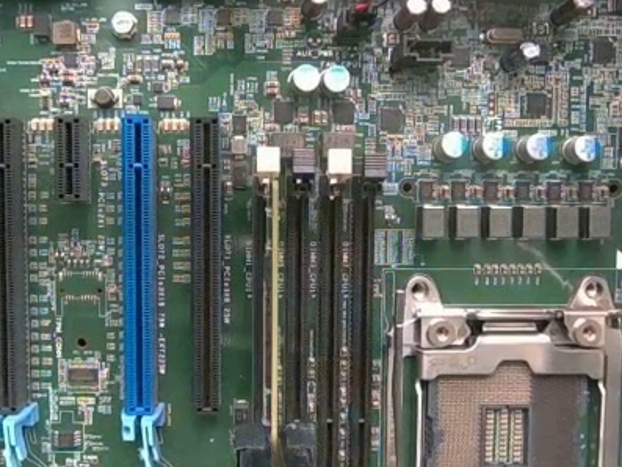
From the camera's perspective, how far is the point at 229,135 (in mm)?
192

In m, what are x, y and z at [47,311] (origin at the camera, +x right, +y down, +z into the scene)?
(-0.083, 0.025, 0.187)

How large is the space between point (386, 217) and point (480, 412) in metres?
0.069

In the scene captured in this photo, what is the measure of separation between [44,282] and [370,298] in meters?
0.103

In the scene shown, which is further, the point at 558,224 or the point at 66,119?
the point at 558,224

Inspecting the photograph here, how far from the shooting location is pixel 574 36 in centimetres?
20.5

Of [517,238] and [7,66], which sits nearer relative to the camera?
[7,66]

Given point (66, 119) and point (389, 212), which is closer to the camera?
point (66, 119)

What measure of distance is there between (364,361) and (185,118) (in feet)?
0.312

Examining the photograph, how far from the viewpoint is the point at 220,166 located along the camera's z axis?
18.8cm

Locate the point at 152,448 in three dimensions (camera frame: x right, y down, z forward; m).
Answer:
(-0.047, 0.065, 0.181)

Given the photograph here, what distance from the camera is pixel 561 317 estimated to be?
20.5 cm

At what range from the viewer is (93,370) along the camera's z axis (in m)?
0.189

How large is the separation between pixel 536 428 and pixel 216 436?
103 millimetres

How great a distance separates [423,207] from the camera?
0.196 metres

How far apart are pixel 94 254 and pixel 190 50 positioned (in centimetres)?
7.0

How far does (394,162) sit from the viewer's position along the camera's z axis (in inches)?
7.83

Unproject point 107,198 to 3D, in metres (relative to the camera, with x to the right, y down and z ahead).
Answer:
(-0.064, -0.011, 0.188)

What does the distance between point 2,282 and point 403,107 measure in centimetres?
13.7

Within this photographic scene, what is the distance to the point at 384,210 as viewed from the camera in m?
0.199

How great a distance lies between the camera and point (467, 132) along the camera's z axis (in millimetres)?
201
